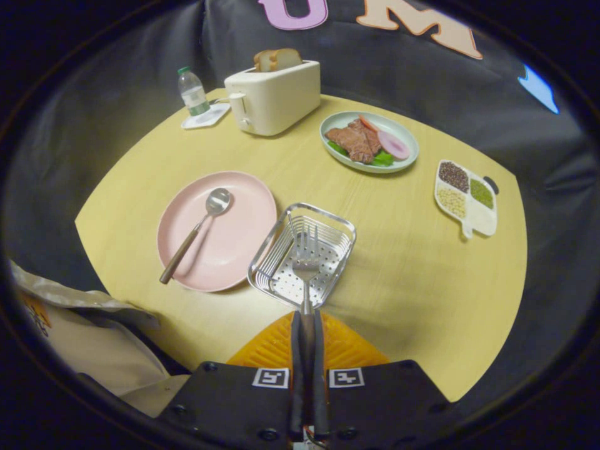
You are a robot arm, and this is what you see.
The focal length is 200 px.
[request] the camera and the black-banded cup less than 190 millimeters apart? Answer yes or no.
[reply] I can't tell, because I don't see any black-banded cup.
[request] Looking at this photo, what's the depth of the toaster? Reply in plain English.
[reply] Looks like 305 millimeters.
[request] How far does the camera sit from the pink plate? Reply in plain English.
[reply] 299 millimeters or so.
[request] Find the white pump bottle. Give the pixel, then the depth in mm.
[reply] I can't see the white pump bottle here.
